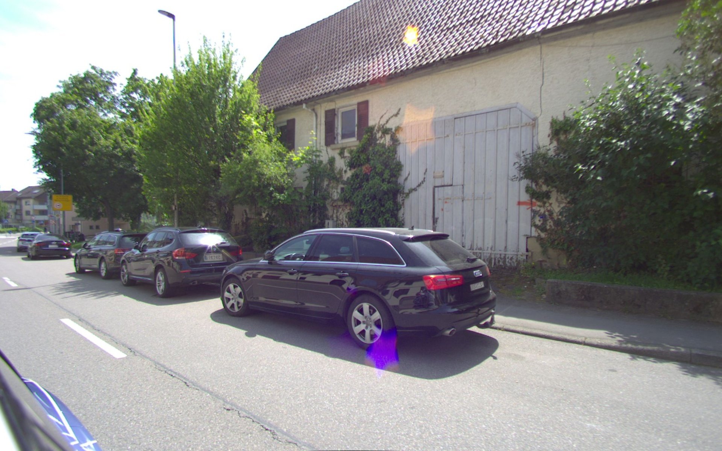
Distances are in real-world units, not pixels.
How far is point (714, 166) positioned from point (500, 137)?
3793 mm

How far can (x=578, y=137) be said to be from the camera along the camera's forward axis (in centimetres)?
649

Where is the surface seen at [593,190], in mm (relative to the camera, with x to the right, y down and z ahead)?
(4077, -565, 6436)

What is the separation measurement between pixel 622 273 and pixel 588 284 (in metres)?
1.23

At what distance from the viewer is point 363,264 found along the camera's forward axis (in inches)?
184

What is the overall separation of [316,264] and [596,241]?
17.9 feet

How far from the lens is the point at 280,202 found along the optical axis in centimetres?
1108

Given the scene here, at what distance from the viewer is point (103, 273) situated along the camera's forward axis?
11.8 metres

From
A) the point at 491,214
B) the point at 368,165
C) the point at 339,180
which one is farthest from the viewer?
the point at 339,180

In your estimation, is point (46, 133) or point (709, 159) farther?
point (46, 133)

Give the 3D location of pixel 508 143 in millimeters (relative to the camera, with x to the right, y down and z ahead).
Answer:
(3518, -1807, 8646)

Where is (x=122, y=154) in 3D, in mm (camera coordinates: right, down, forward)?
(-18561, -5446, 29953)

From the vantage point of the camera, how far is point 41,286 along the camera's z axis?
10.7m

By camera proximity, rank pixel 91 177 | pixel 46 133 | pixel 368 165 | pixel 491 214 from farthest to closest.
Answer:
pixel 46 133 > pixel 91 177 > pixel 368 165 > pixel 491 214

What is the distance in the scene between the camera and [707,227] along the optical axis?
5.44 meters

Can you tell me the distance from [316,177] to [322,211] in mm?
1138

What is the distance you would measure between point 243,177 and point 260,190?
0.58m

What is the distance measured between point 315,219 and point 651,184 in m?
8.93

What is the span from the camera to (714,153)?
5353mm

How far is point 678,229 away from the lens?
580cm

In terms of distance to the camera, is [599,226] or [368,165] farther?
[368,165]

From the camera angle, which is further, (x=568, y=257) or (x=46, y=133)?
(x=46, y=133)

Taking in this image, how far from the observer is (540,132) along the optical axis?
827cm
